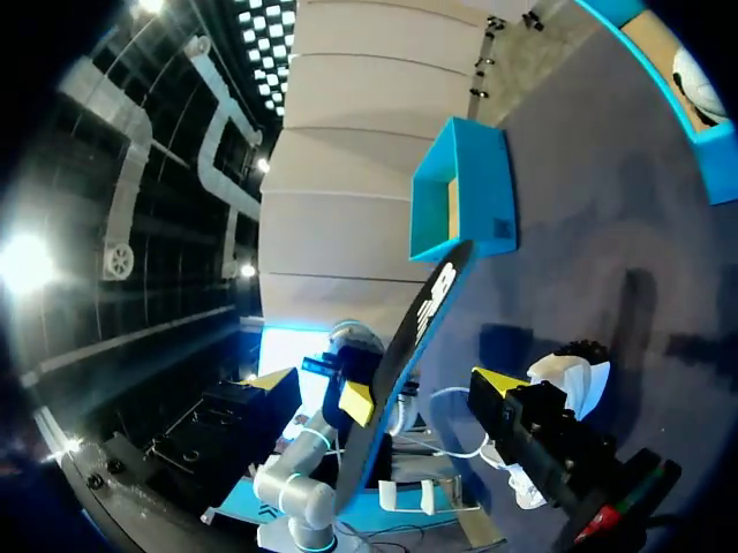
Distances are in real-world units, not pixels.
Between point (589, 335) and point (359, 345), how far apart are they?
34.0 centimetres

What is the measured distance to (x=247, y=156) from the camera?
4274 millimetres

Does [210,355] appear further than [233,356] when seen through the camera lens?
No

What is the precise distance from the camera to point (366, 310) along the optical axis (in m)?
2.11

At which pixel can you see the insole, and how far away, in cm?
(406, 346), 15.7 cm

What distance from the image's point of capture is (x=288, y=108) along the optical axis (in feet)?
5.71

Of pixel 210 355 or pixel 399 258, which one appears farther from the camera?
pixel 210 355

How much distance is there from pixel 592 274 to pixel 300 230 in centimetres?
192.1

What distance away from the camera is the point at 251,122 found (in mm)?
3931

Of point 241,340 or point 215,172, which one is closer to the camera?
point 215,172

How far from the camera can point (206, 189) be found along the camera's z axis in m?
3.51

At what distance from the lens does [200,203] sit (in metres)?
3.55

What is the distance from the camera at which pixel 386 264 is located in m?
2.00

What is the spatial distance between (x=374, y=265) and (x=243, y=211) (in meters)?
4.46

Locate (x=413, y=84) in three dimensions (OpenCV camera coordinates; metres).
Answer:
(0.259, -1.872, 1.706)

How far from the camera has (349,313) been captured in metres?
2.10

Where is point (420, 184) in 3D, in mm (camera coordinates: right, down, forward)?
(120, -344, 792)

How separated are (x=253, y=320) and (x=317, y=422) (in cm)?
546.6
